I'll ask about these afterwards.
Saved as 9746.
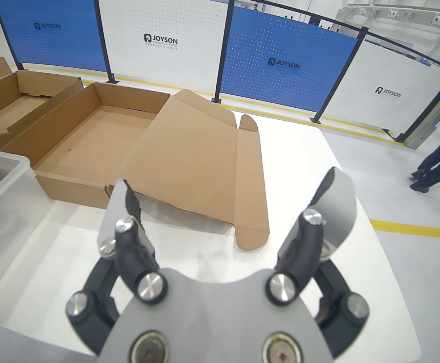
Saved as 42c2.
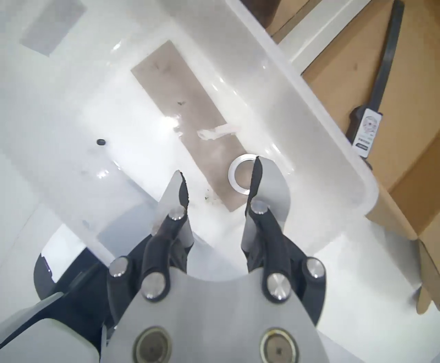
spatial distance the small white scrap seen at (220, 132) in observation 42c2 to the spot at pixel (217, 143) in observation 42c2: 1.4 centimetres
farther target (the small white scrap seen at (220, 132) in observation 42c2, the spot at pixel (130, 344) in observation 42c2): the small white scrap seen at (220, 132) in observation 42c2
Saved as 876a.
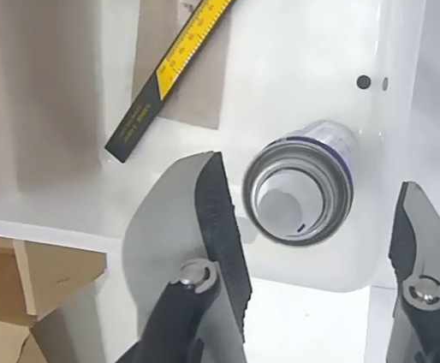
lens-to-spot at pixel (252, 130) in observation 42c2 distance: 20.3 centimetres
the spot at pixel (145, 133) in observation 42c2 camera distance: 20.0 centimetres
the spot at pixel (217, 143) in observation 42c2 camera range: 20.3 centimetres
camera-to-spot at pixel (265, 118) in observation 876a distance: 24.9 centimetres
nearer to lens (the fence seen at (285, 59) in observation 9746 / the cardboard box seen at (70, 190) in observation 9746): the cardboard box
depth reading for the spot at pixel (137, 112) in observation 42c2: 19.6 centimetres
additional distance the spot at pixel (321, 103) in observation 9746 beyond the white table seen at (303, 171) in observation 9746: 185.9 centimetres
